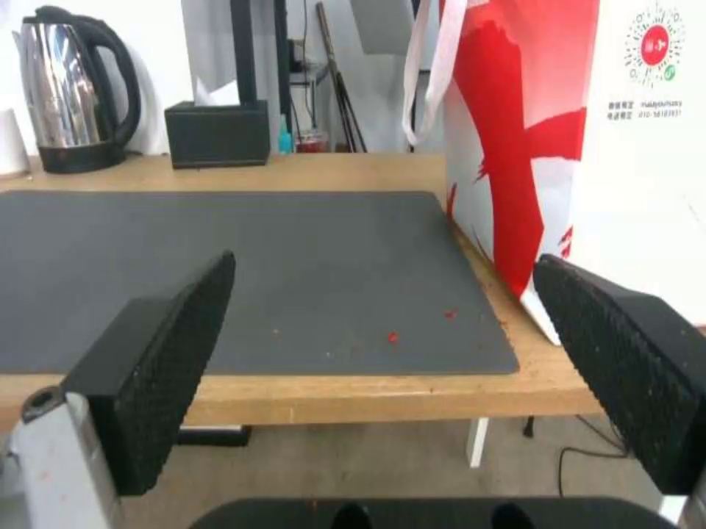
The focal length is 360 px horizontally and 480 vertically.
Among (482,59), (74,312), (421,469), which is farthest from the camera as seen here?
(421,469)

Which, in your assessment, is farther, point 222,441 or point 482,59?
point 222,441

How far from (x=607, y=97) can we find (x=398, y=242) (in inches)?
10.75

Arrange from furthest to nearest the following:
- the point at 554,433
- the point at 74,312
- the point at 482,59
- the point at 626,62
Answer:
1. the point at 554,433
2. the point at 74,312
3. the point at 482,59
4. the point at 626,62

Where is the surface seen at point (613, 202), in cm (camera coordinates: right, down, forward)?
(20.8, -3.8, 28.4)

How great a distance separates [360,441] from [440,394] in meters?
1.062

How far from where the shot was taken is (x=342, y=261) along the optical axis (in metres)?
0.446

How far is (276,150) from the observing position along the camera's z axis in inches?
47.74

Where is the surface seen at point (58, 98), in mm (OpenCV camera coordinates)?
(-590, -247, 693)

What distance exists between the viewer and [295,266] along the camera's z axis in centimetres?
43.5

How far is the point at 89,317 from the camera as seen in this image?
350mm

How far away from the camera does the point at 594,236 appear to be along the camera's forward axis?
0.291m

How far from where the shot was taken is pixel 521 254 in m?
0.332

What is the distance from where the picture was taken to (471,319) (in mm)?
351

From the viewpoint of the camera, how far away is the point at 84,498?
0.184ft

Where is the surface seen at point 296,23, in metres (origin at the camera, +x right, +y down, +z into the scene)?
(-0.448, -1.376, 2.694)

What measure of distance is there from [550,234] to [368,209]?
0.330m

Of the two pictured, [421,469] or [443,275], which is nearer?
[443,275]

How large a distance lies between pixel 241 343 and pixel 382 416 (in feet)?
0.448

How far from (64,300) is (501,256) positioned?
458mm

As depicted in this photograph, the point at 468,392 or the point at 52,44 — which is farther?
the point at 52,44

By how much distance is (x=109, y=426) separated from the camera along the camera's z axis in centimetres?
6.6

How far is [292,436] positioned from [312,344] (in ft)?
3.432
